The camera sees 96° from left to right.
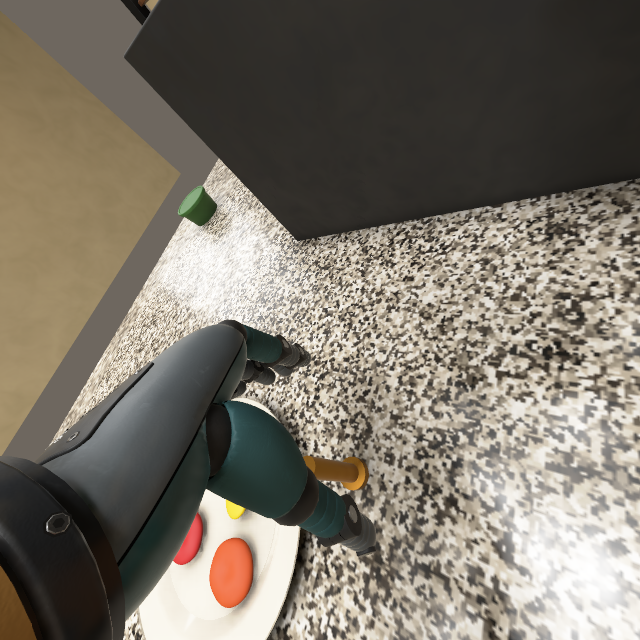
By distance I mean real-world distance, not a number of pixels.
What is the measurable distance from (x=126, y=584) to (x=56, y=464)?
0.031 metres

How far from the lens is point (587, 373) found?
0.211 metres

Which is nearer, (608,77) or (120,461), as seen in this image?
(120,461)

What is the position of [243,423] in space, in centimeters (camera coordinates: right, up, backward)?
(-2.5, -3.4, -9.2)

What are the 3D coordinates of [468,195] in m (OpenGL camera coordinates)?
(0.165, 0.138, -0.316)

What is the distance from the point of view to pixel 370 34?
0.217 m

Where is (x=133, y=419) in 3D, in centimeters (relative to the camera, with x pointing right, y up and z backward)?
(-4.9, -2.6, -7.4)

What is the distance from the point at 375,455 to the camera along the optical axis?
26.9 cm

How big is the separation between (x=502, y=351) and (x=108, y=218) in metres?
6.190

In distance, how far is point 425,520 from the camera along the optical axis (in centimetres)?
22.5

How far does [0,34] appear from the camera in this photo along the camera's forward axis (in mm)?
3835

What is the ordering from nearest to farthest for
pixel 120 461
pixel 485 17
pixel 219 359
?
pixel 120 461
pixel 219 359
pixel 485 17

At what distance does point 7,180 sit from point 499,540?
20.241ft

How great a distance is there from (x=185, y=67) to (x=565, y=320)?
423 mm

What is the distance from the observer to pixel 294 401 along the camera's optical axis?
13.80 inches

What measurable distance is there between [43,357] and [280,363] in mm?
5850

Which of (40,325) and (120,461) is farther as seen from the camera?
(40,325)

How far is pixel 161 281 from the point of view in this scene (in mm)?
803

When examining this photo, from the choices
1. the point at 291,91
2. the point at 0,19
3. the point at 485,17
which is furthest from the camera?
the point at 0,19

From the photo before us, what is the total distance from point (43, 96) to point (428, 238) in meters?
6.506

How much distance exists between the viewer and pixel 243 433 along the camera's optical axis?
9.1 centimetres

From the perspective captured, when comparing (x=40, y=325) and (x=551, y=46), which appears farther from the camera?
(x=40, y=325)

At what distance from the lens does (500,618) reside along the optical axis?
18.1 centimetres
